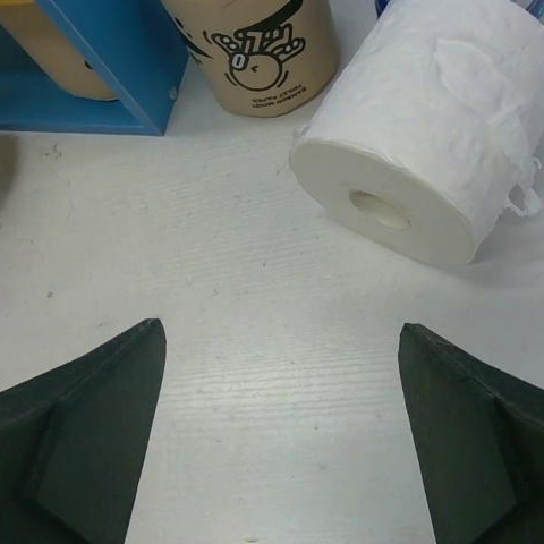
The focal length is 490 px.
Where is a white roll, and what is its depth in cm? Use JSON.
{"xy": [411, 153], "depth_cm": 20.9}
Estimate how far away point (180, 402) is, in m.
0.311
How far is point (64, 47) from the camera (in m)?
0.344
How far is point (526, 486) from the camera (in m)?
0.071
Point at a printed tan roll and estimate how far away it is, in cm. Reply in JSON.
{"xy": [262, 42], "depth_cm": 29.7}
